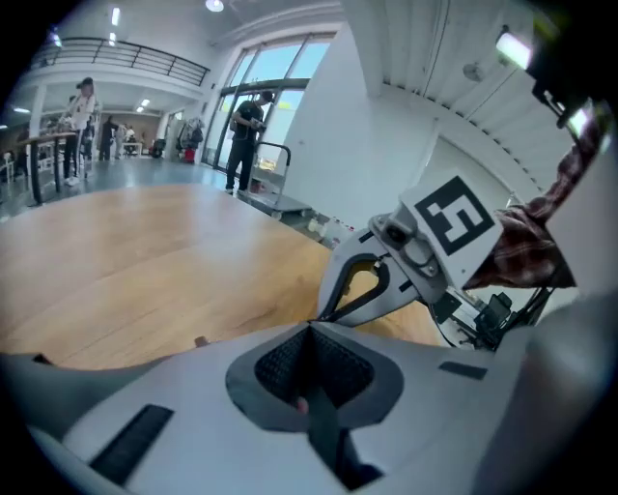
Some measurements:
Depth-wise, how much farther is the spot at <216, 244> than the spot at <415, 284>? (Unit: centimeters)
Approx. 15.4 cm
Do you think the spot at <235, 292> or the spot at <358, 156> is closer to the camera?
The spot at <235, 292>
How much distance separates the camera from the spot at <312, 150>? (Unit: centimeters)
Approx. 225.2 cm
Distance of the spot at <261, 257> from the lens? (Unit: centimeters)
Approx. 29.2 cm
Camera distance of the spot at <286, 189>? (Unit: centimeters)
Approx. 264.6 cm
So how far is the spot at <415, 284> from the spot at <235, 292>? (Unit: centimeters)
Approx. 22.8 cm
